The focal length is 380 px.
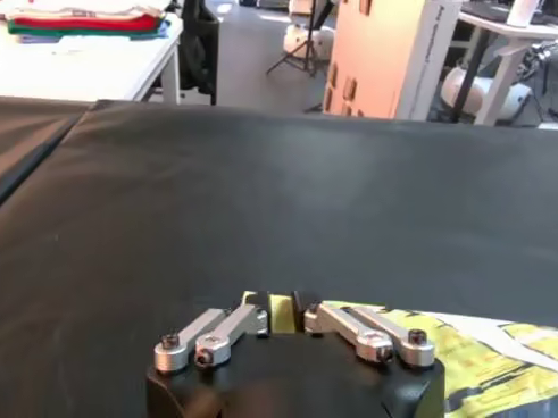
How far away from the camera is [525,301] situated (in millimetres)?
270

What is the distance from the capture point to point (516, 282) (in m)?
0.28

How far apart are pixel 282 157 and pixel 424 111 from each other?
3.043ft

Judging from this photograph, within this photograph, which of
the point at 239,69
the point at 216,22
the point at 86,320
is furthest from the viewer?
the point at 239,69

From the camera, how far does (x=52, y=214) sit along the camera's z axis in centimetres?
29.0

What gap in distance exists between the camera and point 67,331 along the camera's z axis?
0.21 metres

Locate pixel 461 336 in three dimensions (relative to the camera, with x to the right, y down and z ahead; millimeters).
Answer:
(103, 72, 212)

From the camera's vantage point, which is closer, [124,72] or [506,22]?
[124,72]

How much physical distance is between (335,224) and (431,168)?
16.0cm

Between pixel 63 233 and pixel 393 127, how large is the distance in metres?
0.40

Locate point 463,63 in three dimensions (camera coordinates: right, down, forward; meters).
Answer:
(1.613, -1.278, 3.308)

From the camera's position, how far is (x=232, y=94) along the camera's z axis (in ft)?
8.98

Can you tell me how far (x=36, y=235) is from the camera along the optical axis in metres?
0.27

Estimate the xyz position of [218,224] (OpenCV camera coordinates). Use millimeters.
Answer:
(-49, 12, 302)

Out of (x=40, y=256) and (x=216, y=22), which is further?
(x=216, y=22)

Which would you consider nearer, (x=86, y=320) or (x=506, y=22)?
(x=86, y=320)

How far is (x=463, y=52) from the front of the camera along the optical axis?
3.53 m

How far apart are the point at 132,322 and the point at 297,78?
3152 millimetres

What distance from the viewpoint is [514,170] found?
1.404 ft

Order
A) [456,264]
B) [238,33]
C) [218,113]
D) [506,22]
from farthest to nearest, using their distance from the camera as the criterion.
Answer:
[238,33] > [506,22] > [218,113] > [456,264]

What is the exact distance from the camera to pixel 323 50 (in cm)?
345.9

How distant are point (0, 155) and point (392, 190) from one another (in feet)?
1.26

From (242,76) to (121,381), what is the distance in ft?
10.20
